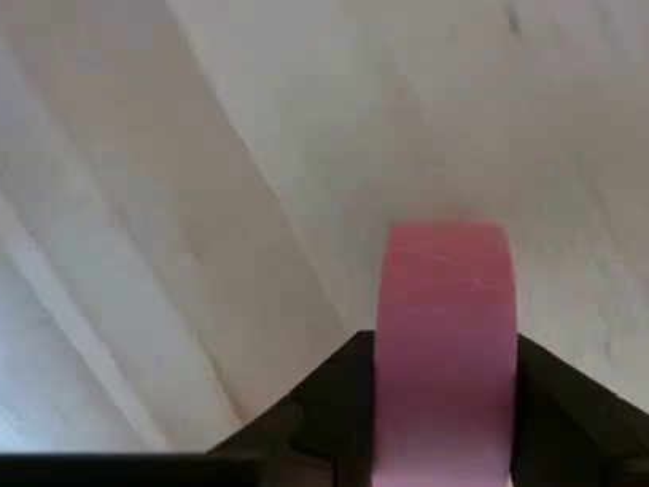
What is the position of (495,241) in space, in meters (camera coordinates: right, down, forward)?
(0.032, 0.000, 0.093)

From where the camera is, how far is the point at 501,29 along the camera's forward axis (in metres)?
0.117

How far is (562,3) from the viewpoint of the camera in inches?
4.38

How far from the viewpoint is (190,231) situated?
0.517 feet

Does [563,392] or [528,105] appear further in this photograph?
[528,105]

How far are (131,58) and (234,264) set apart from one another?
0.203 ft

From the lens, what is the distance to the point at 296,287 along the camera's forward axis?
0.505 ft

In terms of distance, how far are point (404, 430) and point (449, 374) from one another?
0.012 m

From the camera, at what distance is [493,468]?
3.29 inches

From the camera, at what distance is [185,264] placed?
0.532 ft

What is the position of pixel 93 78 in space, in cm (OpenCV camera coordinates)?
(-6.2, -4.5, 15.0)

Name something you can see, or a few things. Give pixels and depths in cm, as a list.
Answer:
- pink tape roll (446,293): 8.5 cm

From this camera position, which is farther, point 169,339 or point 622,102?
point 169,339

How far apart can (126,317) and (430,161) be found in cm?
11.1

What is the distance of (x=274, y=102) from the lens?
0.452ft

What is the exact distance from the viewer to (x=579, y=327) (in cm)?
13.4

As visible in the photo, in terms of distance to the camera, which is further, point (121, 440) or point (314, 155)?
point (121, 440)

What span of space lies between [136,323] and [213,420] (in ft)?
0.138
